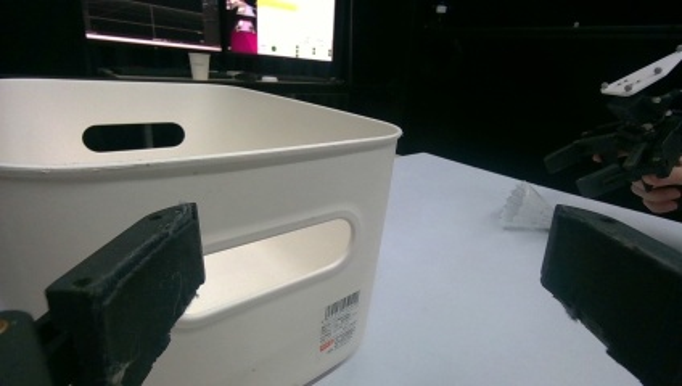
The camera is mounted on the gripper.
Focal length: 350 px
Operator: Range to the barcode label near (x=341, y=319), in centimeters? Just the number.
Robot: 20.6
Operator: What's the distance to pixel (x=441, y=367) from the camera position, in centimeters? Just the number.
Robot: 23.0
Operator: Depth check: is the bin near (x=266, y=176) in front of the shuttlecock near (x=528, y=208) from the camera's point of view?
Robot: yes
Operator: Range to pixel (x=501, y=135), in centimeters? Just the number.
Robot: 118.0
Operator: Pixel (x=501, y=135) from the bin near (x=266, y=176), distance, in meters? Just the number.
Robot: 1.207
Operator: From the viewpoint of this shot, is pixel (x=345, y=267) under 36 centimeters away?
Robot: yes
